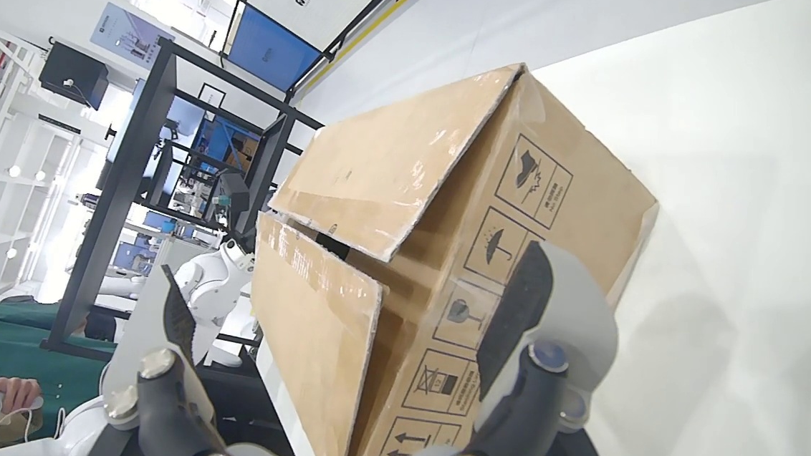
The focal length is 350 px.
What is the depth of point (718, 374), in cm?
18.9
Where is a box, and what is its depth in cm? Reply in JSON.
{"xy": [430, 192], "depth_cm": 15.9}
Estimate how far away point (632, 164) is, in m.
0.265
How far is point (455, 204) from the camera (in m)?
0.175
